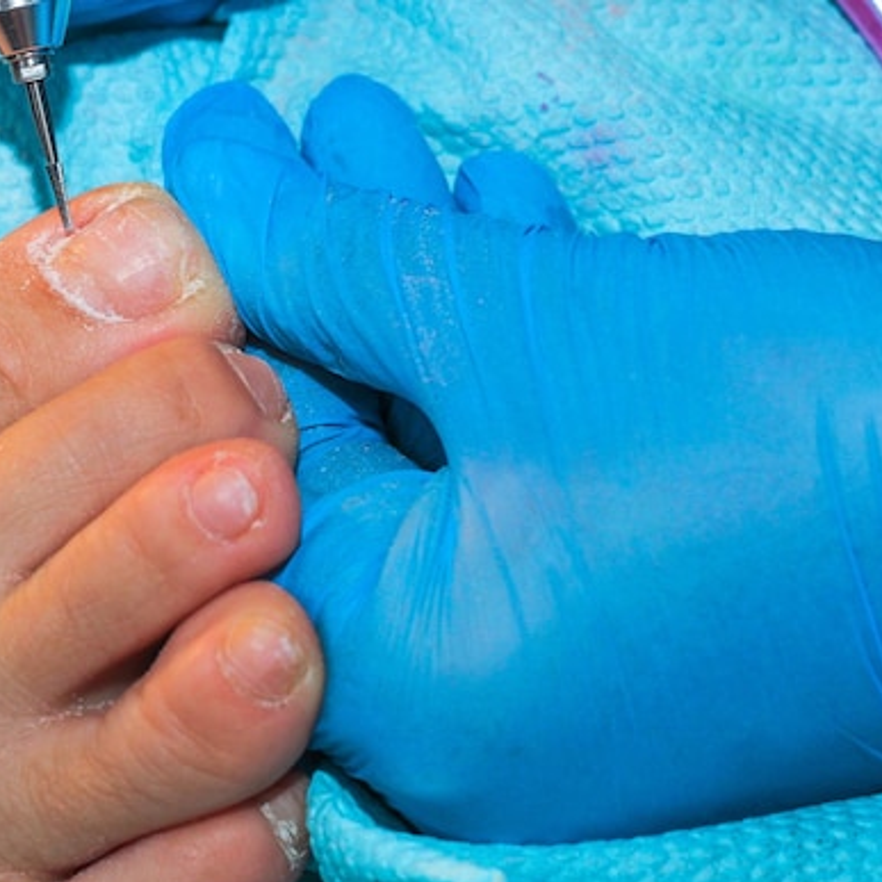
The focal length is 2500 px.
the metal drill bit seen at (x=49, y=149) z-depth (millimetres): 316
